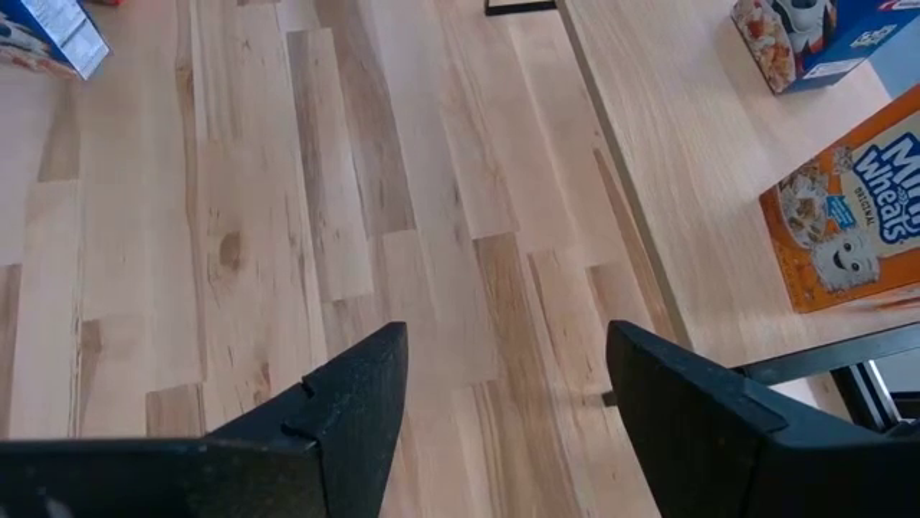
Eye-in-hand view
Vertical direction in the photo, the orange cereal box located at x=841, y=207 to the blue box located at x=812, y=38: up.
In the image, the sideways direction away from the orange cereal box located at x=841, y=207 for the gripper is left.
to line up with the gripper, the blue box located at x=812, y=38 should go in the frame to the left.
